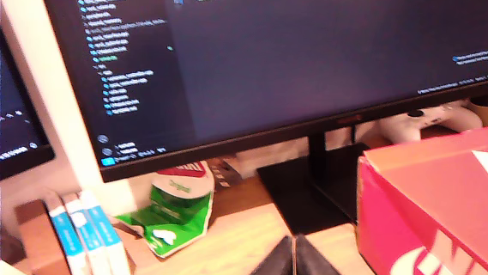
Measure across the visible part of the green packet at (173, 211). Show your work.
Physical span ≈ 11.3 cm
Endpoints: (146, 242), (210, 170)
Span in the image = √((210 - 146)² + (242 - 170)²) = 96 px
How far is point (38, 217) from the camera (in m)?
0.459
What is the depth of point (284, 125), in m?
0.436
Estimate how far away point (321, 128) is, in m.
0.450
